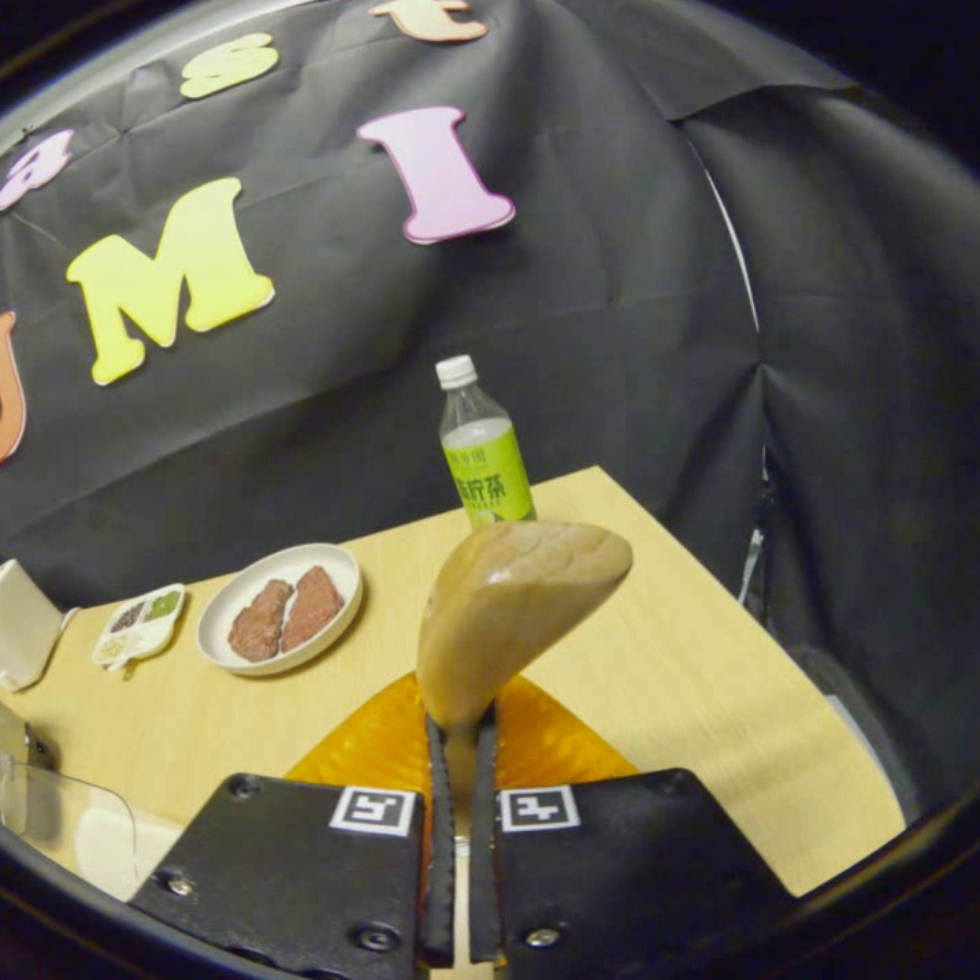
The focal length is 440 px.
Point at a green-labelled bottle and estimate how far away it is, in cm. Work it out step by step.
Pixel: (481, 453)
Edges: (444, 451), (515, 432)
Apparent size = sqrt((515 - 444)^2 + (451 - 432)^2) = 73 px
Real size: about 5.8 cm
Depth = focal length * real size / apparent size = 440 * 5.8 / 73 = 35.0 cm
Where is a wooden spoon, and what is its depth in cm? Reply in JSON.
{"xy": [505, 611], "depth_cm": 8.1}
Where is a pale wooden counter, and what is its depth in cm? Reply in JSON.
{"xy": [669, 679], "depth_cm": 23.0}
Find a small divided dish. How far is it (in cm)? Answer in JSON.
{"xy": [138, 627], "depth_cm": 45.0}
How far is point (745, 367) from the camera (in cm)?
60.1
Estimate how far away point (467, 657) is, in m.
0.090
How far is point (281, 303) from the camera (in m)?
0.553
